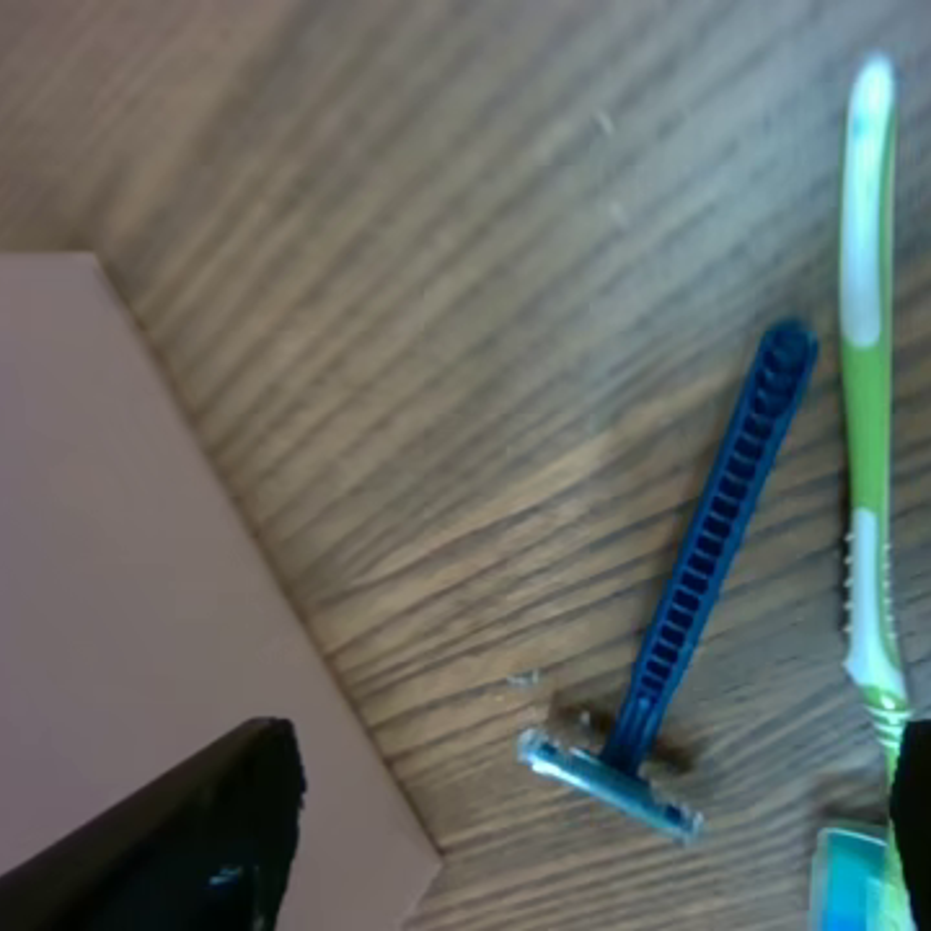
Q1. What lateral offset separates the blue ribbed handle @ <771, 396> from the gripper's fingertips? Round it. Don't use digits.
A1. Four centimetres to the right.

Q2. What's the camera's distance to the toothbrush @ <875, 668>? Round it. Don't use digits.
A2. Seventeen centimetres.

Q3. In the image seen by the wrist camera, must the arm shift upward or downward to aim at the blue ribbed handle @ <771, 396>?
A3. Up.

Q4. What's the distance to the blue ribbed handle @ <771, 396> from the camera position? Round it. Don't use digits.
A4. Seventeen centimetres.

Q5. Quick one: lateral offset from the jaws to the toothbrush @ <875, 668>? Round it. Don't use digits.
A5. Six centimetres to the right.

